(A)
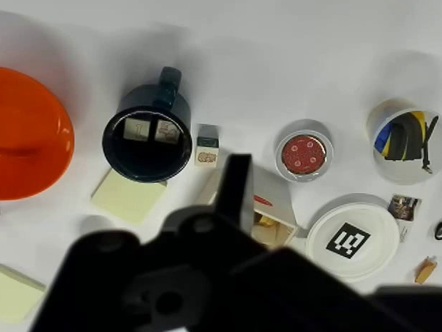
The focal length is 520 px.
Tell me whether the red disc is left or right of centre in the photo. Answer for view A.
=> Right.
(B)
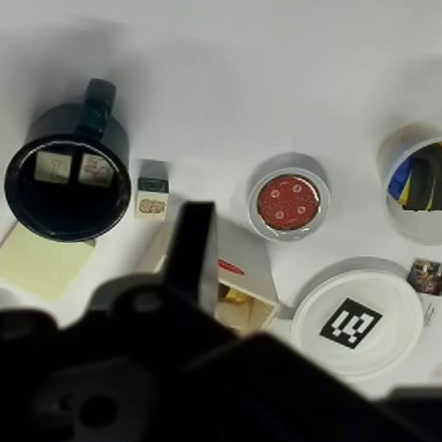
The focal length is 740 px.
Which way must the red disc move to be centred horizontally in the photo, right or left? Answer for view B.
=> Left.
